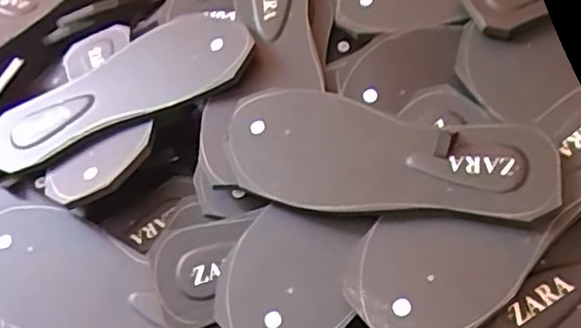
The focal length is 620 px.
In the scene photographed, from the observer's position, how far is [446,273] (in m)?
0.405

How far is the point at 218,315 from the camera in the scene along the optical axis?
43.8 centimetres

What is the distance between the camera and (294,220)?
45.5 cm

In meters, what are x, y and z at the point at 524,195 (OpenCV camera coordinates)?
(0.156, 0.021, 0.409)

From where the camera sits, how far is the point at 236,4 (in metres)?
0.566

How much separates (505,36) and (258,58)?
203 mm

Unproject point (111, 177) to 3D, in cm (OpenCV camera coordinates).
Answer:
(-14.7, 1.1, 50.5)

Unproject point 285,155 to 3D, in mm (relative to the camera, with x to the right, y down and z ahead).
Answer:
(-4, -7, 470)

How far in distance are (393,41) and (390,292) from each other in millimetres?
221

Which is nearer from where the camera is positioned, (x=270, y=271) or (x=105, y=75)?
(x=270, y=271)

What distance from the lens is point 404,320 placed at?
1.301 feet

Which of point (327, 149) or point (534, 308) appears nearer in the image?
point (534, 308)

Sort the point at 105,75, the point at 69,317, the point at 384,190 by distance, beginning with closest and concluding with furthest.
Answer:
the point at 384,190, the point at 69,317, the point at 105,75

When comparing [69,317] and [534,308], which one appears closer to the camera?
[534,308]

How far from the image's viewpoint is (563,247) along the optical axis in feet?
1.352

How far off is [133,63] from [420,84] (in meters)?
0.255

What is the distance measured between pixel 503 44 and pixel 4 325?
452mm

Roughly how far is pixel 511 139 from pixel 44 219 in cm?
38.7

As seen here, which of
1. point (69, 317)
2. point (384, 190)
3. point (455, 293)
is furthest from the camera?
point (69, 317)

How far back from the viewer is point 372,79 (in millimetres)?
509

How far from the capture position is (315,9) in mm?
574

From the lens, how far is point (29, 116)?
22.67 inches

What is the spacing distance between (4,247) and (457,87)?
1.311ft
